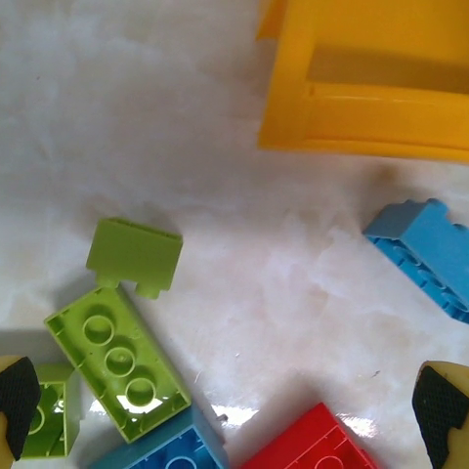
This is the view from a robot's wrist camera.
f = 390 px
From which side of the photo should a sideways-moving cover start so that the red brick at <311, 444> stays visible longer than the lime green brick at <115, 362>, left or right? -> Left.
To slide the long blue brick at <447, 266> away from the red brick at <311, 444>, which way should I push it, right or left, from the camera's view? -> Right.
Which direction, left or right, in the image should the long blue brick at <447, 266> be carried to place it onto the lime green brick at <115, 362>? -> Left.
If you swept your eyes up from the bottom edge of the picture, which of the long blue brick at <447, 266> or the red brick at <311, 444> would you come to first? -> The red brick.
